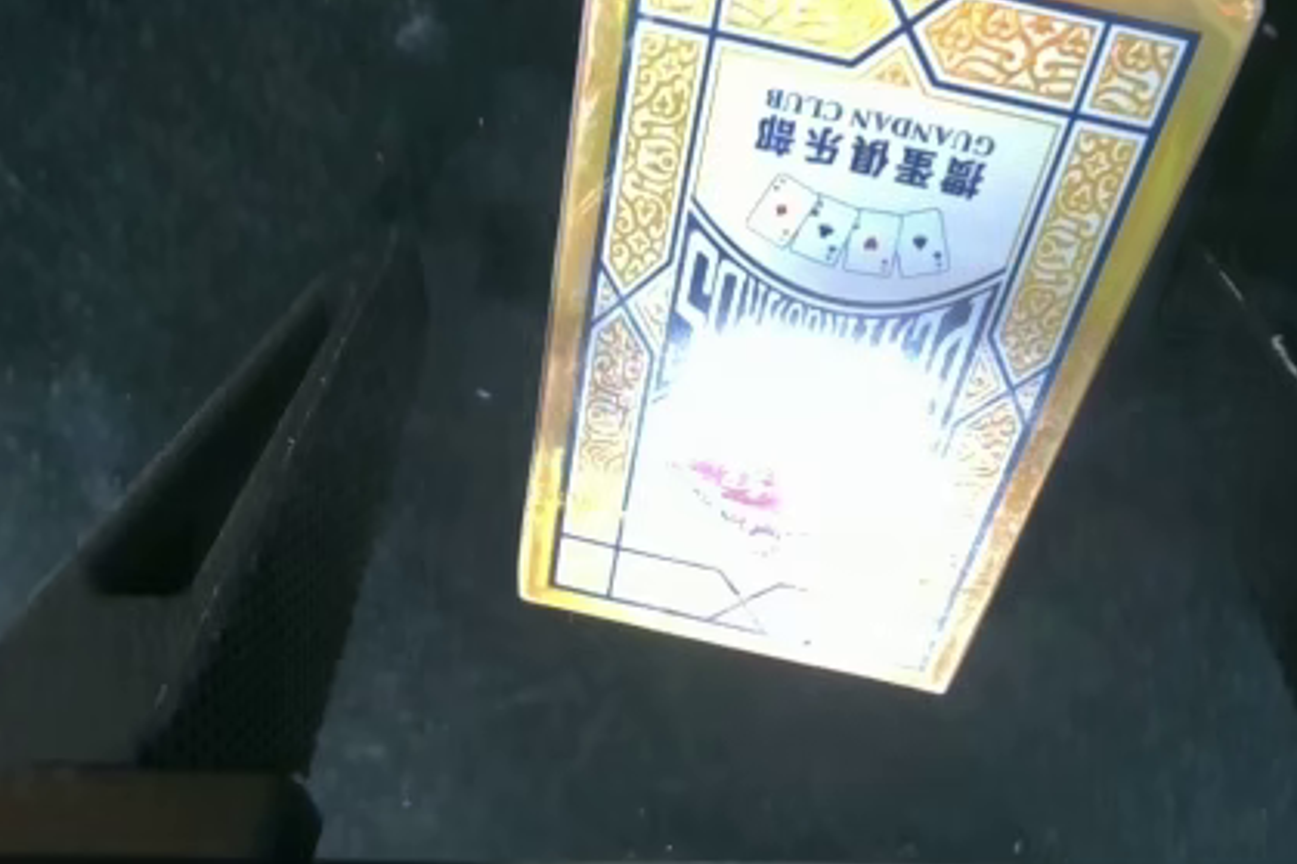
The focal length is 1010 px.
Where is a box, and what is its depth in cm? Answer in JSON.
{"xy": [902, 75], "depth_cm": 9.8}
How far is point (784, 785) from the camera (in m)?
0.174
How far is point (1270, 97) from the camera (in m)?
0.110
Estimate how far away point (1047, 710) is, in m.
0.156
